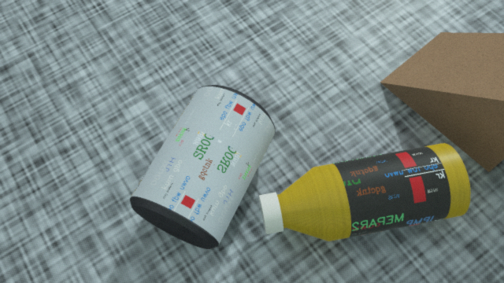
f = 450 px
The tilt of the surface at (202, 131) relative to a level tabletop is 5 degrees.
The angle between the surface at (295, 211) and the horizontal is 36 degrees.
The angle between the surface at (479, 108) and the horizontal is 90 degrees.
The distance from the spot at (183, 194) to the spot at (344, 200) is 11.2 cm.
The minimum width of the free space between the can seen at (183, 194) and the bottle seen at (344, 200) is 1.1 cm.
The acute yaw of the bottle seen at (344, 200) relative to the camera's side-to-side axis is 10 degrees.
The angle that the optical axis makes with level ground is 63 degrees.
